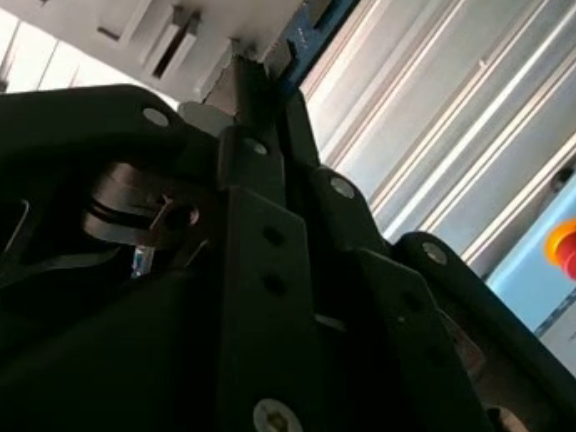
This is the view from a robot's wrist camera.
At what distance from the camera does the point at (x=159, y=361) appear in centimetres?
~7.7 centimetres.

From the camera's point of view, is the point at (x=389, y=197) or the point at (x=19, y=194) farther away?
The point at (x=389, y=197).

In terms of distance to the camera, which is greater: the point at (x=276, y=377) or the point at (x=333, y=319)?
The point at (x=333, y=319).

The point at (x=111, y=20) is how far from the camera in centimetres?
~33.3 centimetres.

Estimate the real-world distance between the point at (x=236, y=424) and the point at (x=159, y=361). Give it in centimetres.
~1.4 centimetres.

